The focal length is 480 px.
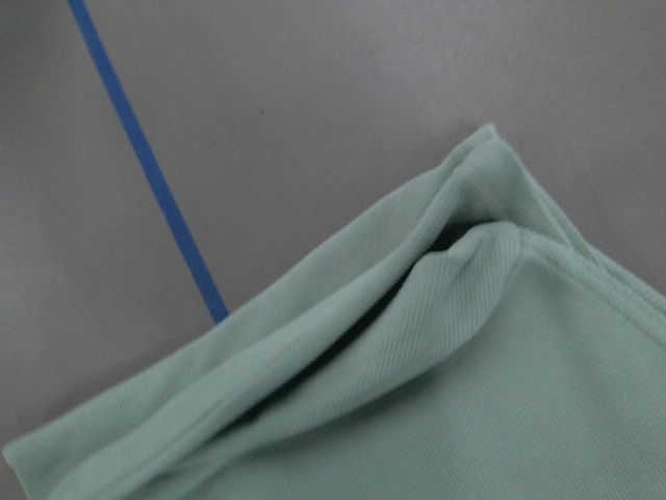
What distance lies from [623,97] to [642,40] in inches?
1.16

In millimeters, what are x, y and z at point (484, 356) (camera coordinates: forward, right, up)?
(231, 72, -52)

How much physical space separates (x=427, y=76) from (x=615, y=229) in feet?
0.39

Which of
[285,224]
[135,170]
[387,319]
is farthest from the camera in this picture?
[135,170]

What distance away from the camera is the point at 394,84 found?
0.25m

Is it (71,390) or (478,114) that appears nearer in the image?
(478,114)

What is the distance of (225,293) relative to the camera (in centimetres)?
26.4

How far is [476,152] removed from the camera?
0.787 ft

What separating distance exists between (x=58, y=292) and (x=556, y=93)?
295mm

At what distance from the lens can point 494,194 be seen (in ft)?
0.77

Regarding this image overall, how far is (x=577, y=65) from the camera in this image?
23.6 centimetres

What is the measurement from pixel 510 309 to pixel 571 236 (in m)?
0.04

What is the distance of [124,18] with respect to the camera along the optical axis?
0.29 meters

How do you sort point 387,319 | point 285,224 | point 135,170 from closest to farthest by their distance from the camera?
point 387,319 → point 285,224 → point 135,170

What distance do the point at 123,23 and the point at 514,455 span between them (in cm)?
32.0

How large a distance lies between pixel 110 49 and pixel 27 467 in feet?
0.83

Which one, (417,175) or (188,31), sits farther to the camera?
(188,31)

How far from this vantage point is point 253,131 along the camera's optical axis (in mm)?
268

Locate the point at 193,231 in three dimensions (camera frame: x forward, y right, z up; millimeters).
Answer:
(272, -80, 9)

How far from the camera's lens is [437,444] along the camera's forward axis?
0.752 feet

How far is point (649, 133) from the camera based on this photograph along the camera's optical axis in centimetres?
22.7

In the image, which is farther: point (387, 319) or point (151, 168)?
point (151, 168)

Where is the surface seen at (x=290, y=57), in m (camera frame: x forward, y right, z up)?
(0.267, -0.024, 0.106)
